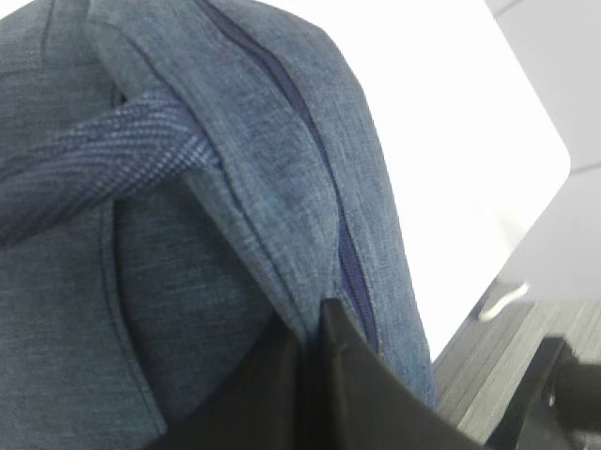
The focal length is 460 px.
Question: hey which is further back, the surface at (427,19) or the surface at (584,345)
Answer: The surface at (584,345).

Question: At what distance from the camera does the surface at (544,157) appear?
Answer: 64 cm.

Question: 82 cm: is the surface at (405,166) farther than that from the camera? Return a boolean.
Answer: False

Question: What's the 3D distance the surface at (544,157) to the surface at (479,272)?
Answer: 23 cm.

